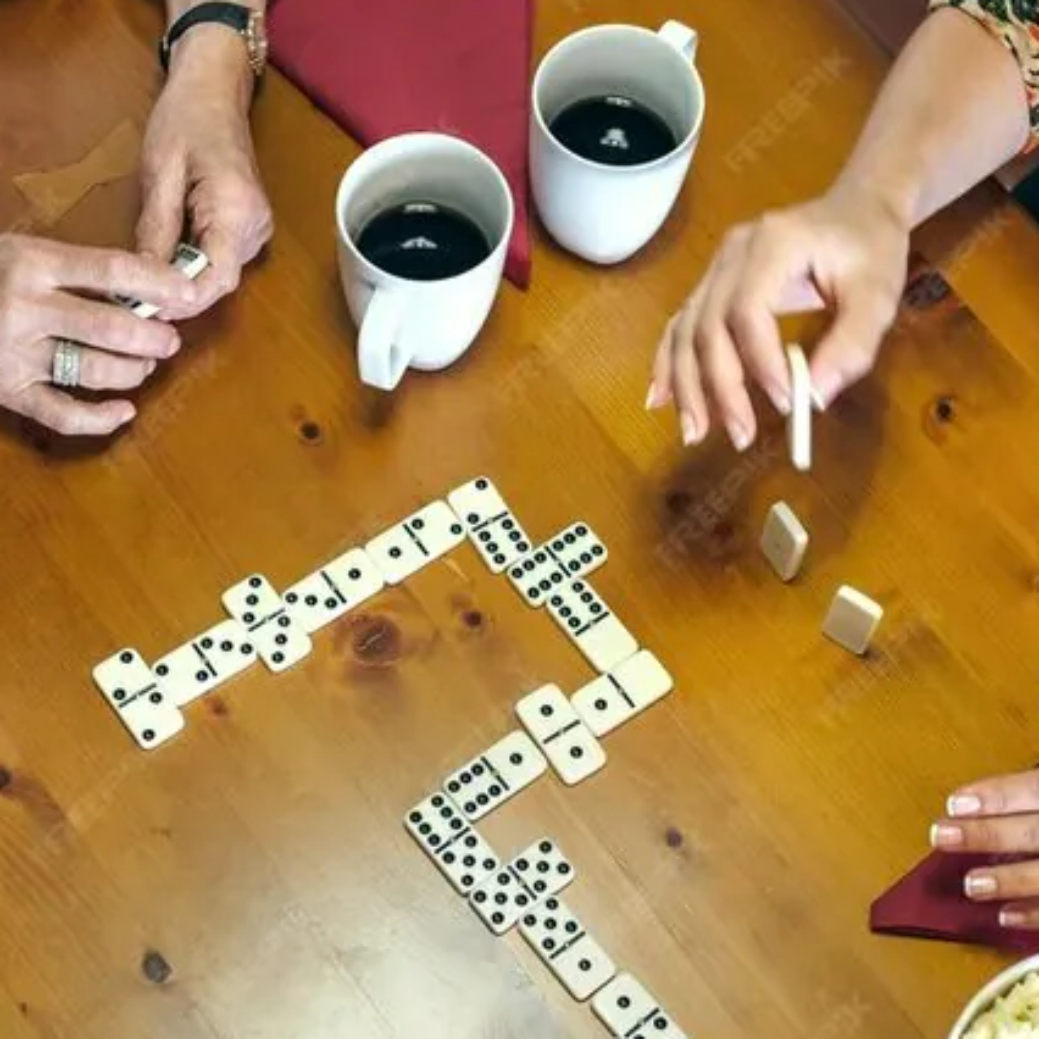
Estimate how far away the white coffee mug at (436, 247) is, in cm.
138.9
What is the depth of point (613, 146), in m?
1.43
